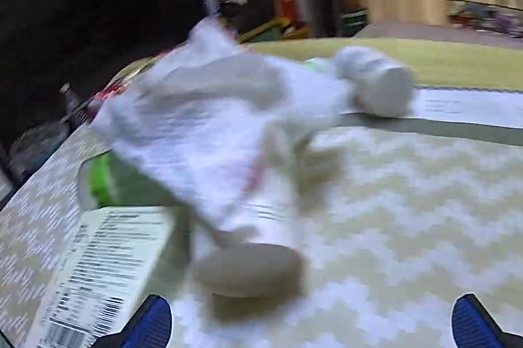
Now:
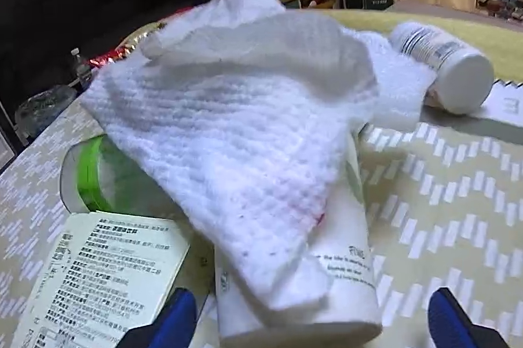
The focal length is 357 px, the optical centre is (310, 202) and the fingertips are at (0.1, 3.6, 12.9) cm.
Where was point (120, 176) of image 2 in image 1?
[124, 180]
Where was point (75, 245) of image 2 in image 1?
[90, 231]
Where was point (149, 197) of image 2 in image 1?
[146, 193]
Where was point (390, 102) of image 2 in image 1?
[301, 108]
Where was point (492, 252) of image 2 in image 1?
[405, 215]
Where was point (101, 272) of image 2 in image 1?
[112, 245]
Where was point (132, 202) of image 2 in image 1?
[133, 198]
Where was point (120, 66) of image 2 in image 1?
[119, 99]
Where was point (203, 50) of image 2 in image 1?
[180, 84]
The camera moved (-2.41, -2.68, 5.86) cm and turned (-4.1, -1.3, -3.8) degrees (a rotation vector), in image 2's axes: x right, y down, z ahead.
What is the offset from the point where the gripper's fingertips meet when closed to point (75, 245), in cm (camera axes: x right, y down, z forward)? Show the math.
Same point in image 1: (90, 231)
Lens distortion: too large to triangulate
Depth: about 15.1 cm
Right of the camera: about -11.9 cm
Down from the camera: about 2.2 cm
Offset = (right, down, depth) - fingertips = (-11.9, 2.2, 15.1) - (0.1, 3.6, 12.9) = (-12.0, -1.4, 2.2) cm
Is that point where the fingertips would close? no
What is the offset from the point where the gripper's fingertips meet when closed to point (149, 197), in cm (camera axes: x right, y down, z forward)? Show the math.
Same point in image 1: (146, 193)
Lens distortion: large, but it has little effect on this depth
With the camera's turn undone = (146, 193) rotated by (4.1, 1.3, 3.8) degrees = (157, 157)
Disparity in y = 157 - 197 = -40 px
Pixels from centre = 157 - 202 = -45 px
Depth = (focal length * move down - pixels from centre * move ahead) / disparity = (357 * (-2.68) - (-45) * 5.86) / (-40) = (-956.76 - (-263.7)) / (-40) = -693.06 / (-40) = 17.3 cm
Right of the camera: about -8.4 cm
Down from the camera: about -0.3 cm
Offset = (right, down, depth) - fingertips = (-8.4, -0.3, 17.3) - (0.1, 3.6, 12.9) = (-8.5, -3.9, 4.4) cm
Is that point where the fingertips would close? no
